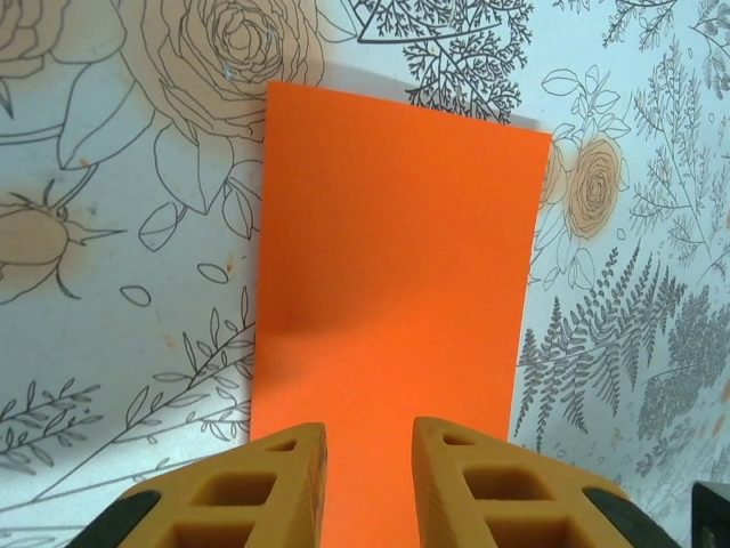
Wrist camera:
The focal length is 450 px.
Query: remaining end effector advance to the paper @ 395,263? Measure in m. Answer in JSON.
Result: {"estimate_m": 0.04}
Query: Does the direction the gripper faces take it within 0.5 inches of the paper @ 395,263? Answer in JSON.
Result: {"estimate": false}
